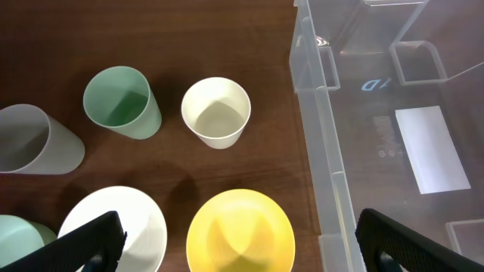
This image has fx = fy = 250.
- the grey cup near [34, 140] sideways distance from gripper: left by 26.9 centimetres
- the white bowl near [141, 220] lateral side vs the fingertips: left
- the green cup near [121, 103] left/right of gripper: left
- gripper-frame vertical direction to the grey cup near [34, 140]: down
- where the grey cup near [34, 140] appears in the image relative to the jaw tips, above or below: above
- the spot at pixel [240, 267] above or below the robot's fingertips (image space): below
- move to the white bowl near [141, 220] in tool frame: left by 12.7 centimetres, down by 15.8 centimetres and forward by 15.8 centimetres
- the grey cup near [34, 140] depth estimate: 31.3 centimetres
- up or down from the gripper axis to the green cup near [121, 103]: down
